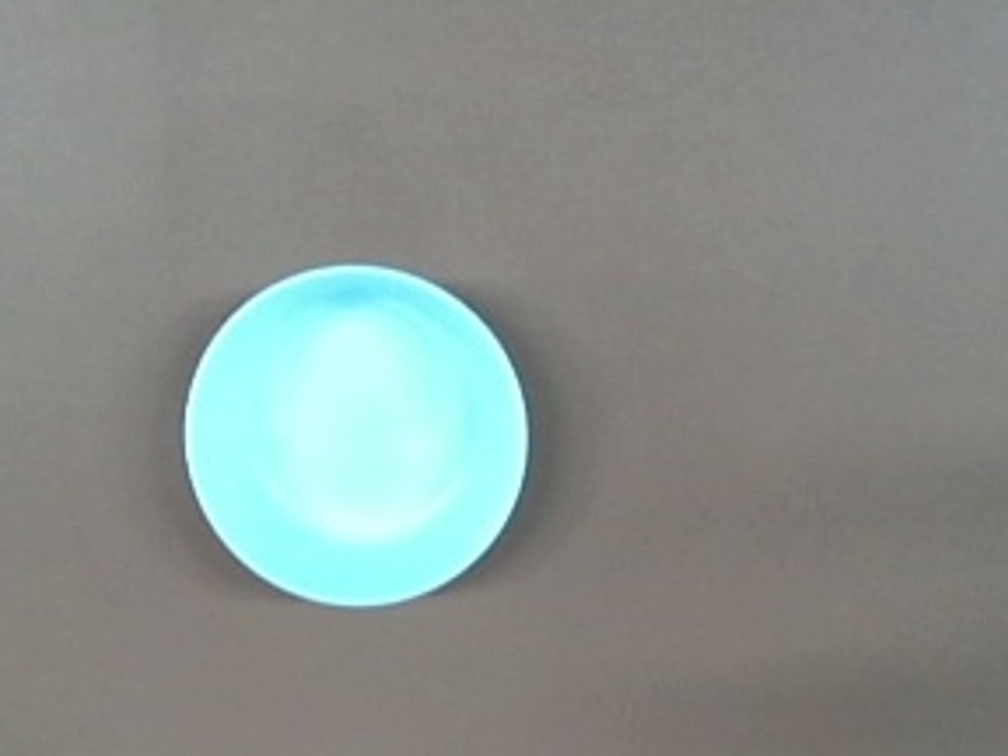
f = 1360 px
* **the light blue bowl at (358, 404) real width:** 12.3 cm
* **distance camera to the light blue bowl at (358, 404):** 51.2 cm
